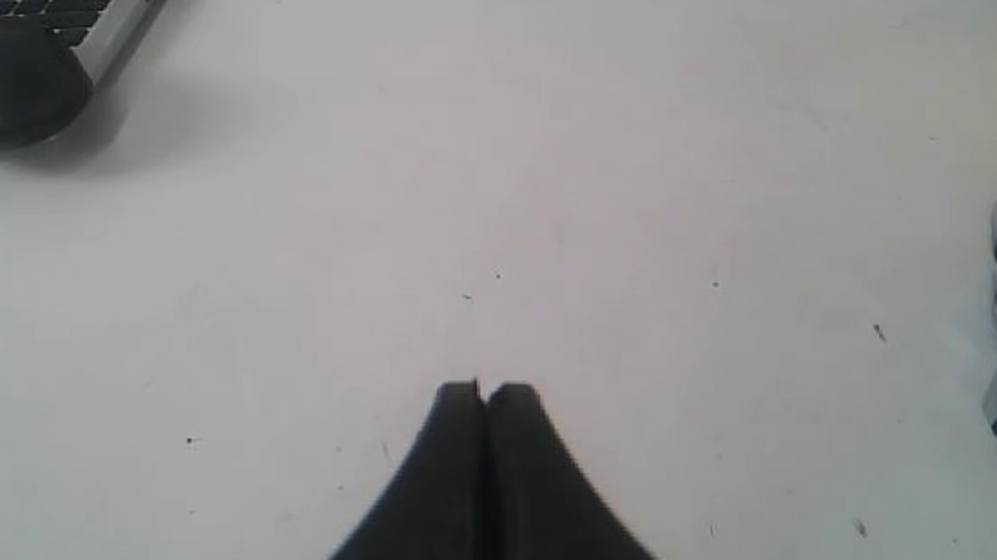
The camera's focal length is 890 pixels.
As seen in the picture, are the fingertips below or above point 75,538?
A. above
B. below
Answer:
A
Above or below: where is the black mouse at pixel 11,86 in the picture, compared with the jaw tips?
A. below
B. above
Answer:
B
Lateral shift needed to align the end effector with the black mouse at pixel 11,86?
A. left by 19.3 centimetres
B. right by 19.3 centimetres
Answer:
A
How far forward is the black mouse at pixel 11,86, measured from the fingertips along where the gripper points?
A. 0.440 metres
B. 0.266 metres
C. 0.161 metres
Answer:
B
